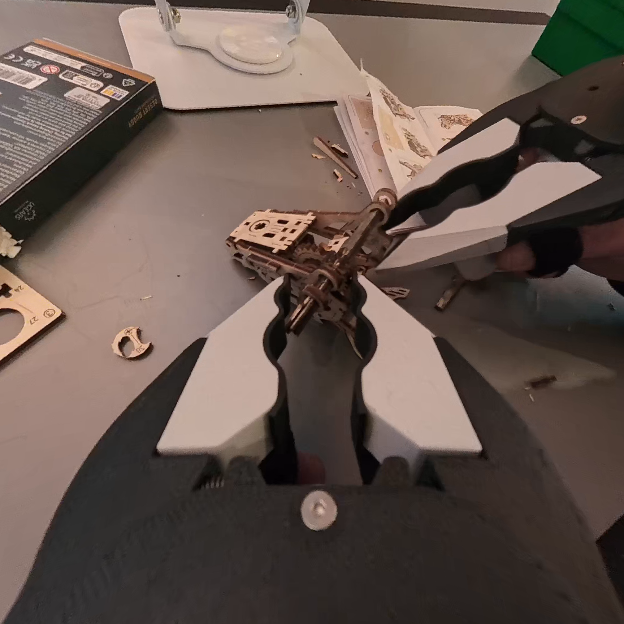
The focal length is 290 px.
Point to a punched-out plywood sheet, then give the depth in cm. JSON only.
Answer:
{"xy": [8, 321], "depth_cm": 15.9}

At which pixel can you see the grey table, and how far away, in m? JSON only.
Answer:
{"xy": [162, 194], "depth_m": 0.211}

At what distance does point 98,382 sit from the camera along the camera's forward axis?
153mm

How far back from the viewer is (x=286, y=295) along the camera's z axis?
0.126 m

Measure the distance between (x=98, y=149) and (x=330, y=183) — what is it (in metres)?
0.166

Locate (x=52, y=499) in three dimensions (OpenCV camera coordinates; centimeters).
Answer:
(-11.1, 8.0, 13.1)

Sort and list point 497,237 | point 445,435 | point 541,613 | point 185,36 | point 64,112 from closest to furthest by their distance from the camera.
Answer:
1. point 541,613
2. point 445,435
3. point 497,237
4. point 64,112
5. point 185,36

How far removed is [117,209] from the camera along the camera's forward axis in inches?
7.83

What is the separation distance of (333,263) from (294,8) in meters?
0.355

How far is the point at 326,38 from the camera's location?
33.9cm

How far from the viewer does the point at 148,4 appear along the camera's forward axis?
0.314m

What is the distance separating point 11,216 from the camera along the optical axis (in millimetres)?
164

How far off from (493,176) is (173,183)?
0.213m

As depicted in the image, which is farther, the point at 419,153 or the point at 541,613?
the point at 419,153

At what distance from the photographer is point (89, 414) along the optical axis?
14.7 centimetres

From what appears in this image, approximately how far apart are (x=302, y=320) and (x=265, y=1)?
46.6cm

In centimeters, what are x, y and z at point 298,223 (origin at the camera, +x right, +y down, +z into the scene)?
(-0.7, -5.1, 16.7)

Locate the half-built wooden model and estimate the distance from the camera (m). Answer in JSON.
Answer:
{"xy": [293, 246], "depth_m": 0.157}

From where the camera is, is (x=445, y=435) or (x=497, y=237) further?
(x=497, y=237)

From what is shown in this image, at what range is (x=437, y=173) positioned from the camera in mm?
164

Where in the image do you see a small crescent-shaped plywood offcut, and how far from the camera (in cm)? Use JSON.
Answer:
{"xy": [131, 343], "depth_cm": 16.4}

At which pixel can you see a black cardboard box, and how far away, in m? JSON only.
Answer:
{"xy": [49, 122], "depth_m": 0.186}
